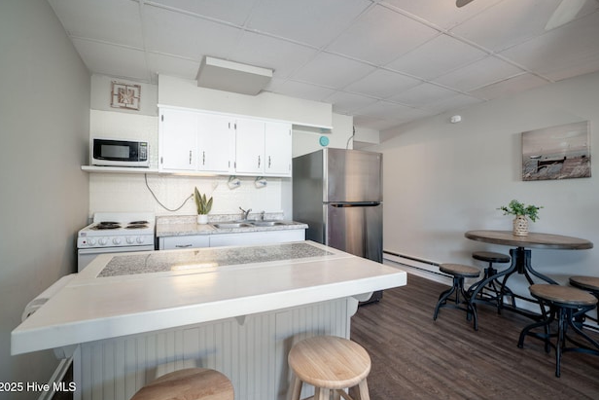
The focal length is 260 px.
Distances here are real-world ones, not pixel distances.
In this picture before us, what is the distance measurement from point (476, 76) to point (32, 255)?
4.01 meters

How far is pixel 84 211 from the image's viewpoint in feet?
8.21

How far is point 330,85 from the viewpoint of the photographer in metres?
2.95

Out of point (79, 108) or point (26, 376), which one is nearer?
point (26, 376)

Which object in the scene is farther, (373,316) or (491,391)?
(373,316)

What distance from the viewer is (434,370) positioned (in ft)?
6.27

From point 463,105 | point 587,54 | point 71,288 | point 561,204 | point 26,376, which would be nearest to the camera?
point 71,288

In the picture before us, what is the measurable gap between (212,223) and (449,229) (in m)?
3.34

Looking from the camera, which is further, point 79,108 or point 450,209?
point 450,209

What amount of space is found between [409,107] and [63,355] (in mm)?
4134

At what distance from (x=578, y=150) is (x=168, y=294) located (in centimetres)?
382

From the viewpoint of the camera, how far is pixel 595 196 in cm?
252

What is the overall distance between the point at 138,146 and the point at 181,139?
41cm

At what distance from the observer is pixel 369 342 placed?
2.27 m

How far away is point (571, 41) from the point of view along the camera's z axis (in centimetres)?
208

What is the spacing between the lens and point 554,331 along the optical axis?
241 cm

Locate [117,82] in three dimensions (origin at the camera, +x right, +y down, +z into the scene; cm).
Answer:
(-200, -129, 278)

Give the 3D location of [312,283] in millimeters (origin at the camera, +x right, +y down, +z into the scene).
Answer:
(48, 306, 940)

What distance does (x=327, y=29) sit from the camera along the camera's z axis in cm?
197

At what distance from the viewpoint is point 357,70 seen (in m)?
2.62

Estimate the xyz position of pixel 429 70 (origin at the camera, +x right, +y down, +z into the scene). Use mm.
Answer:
(1316, -1314, 2593)

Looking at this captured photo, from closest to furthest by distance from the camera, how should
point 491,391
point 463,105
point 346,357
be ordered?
point 346,357, point 491,391, point 463,105

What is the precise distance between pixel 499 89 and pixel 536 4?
5.07 ft
